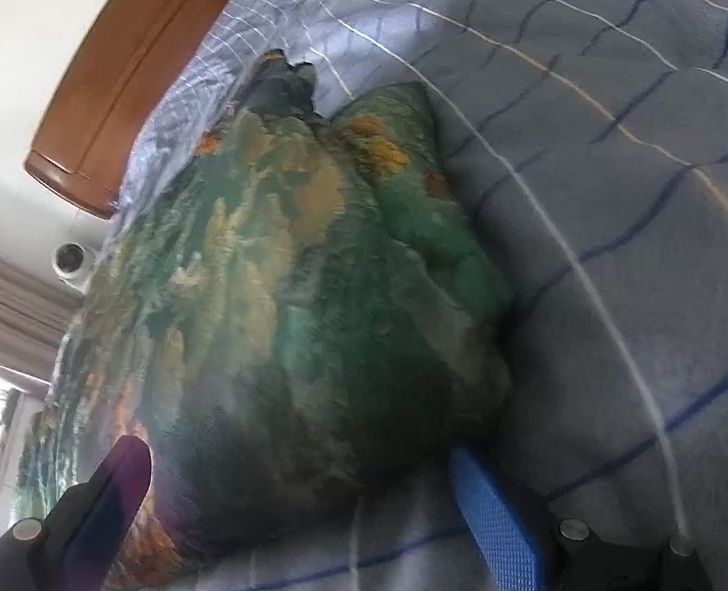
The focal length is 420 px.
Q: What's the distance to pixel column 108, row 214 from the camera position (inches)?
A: 67.8 inches
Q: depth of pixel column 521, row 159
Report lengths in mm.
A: 132 millimetres
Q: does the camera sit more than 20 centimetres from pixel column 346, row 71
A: yes
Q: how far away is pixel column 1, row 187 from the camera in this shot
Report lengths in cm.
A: 158.4 centimetres
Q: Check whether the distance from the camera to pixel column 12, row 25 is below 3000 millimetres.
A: yes
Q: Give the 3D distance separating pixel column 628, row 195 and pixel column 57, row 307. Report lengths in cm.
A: 277.3 centimetres
